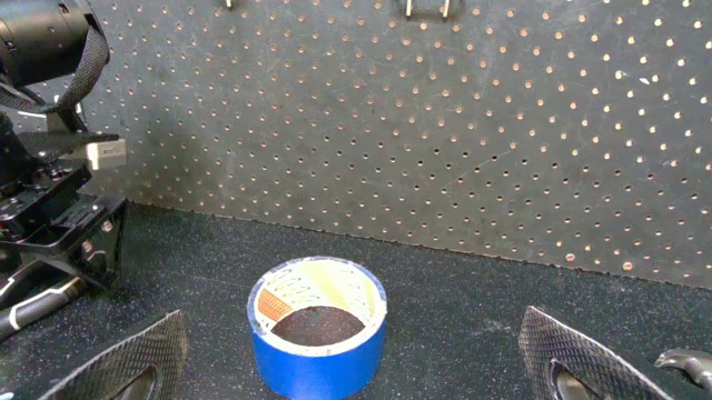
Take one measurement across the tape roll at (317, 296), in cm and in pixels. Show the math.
True size ≈ 8.4 cm
Edges: (250, 327), (384, 327)
Apparent size = 384 - 250 = 134 px
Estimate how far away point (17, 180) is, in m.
0.246
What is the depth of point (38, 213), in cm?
23.9
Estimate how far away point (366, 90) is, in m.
0.319
